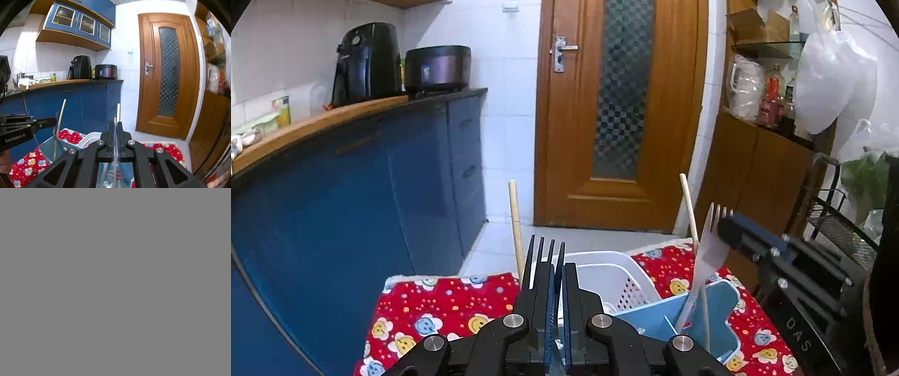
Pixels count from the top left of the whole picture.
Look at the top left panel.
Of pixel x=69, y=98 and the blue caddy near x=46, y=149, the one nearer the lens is the blue caddy near x=46, y=149.
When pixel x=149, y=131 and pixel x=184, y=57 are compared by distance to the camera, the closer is pixel x=184, y=57.
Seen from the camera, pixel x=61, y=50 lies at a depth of 38 in.
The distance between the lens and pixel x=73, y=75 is 37 in.
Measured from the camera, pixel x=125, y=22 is 47 in away.
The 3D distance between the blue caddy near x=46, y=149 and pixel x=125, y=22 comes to 69 in.
